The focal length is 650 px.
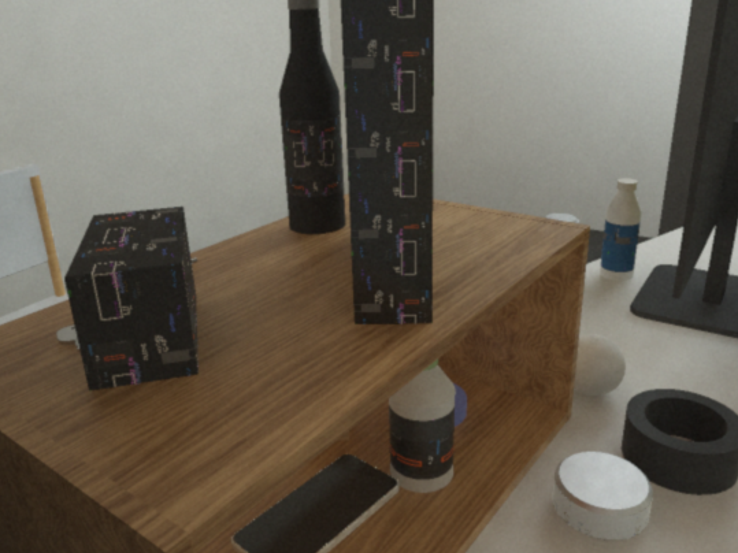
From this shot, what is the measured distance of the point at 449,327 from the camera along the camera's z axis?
0.466m

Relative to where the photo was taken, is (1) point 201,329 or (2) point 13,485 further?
(1) point 201,329

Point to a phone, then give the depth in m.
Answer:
(314, 518), 0.587 m

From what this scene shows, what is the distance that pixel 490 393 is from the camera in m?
0.775

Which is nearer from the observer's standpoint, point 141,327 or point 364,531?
point 141,327

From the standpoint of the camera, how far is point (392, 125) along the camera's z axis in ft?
1.367

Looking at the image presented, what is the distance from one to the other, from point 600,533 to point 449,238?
29.5cm

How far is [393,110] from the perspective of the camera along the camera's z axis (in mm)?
413

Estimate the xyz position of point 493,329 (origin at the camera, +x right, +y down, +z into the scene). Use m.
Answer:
(0.145, 0.061, 0.759)

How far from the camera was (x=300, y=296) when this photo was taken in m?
0.523

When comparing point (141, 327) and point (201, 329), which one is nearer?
point (141, 327)

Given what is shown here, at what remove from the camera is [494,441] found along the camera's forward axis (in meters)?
0.692

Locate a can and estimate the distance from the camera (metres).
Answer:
(601,496), 0.582 metres

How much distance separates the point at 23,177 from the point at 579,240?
161.7 cm

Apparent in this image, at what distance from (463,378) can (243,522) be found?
328 mm

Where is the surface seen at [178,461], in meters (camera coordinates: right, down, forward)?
(-0.098, 0.096, 0.338)

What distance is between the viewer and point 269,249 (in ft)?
2.050

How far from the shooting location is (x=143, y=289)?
38.6 centimetres

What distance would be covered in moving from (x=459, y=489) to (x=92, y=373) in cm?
37.2

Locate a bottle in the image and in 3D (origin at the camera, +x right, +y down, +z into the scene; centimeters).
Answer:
(620,233), at (41.2, -7.1, 106.6)
